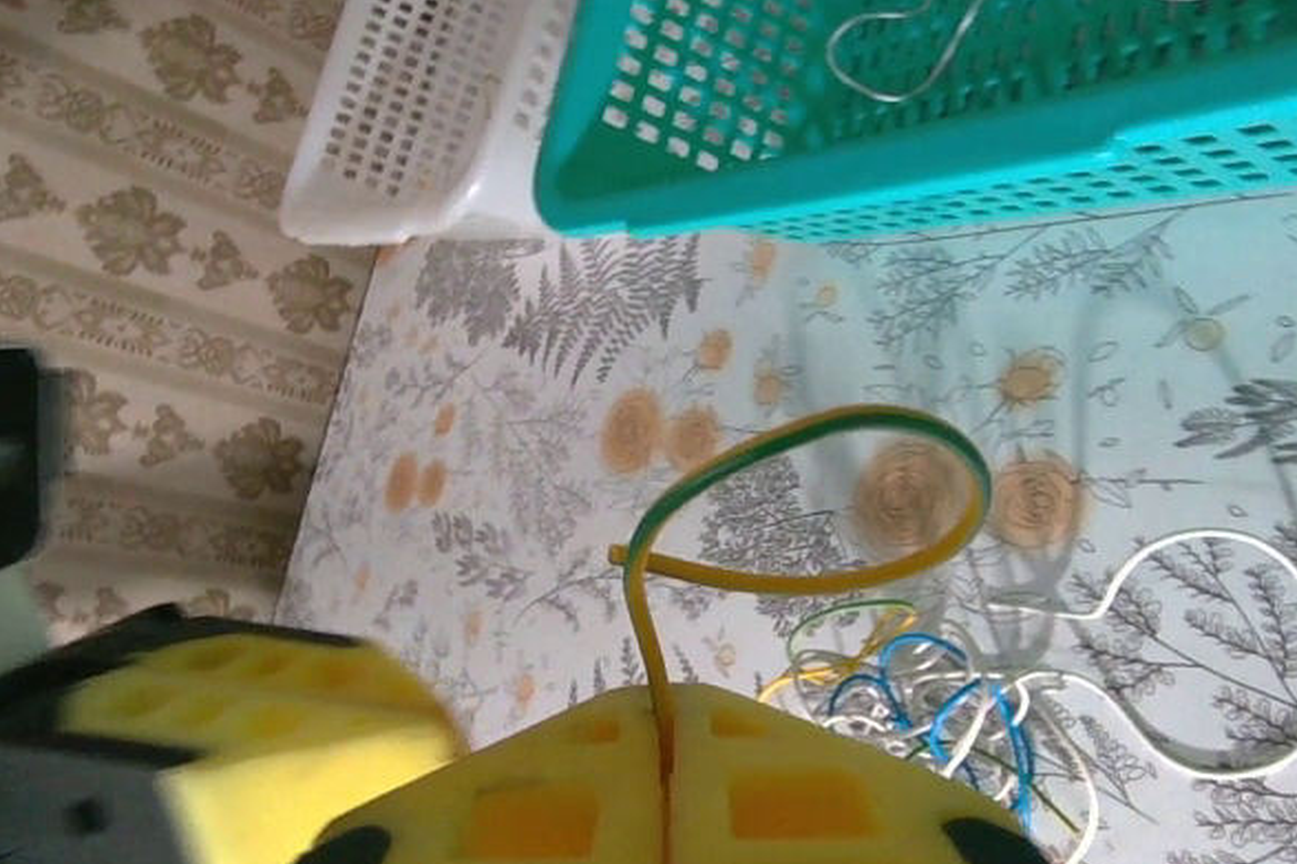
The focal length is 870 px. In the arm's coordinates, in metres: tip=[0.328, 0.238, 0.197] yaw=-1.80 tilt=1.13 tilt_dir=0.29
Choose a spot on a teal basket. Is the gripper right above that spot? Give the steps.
Teal basket: pixel (1092, 93)
Spot straight below the gripper: (1206, 776)
Offset right in the image ≈ 0.045 m (measured in the arm's xy plane; from this camera angle, the point appears left of the landing spot)
Offset up in the image ≈ 0.112 m
Image right, in the arm's axes = (cos(yaw), sin(yaw)) = (cos(-1.80), sin(-1.80)) = (-0.227, -0.974)
Image up, in the arm's axes = (-sin(yaw), cos(yaw)) = (0.974, -0.227)
Move = offset right × image right + offset up × image up = 0.045 × (-0.227, -0.974) + 0.112 × (0.974, -0.227) = (0.099, -0.069) m
Target = tip + move = (0.328, 0.238) + (0.099, -0.069) = (0.427, 0.169) m
Length of the move = √(0.099² + (-0.069)²) = 0.121 m
Lined up (within 0.02 m)? 0.121 ≥ 0.02, so no
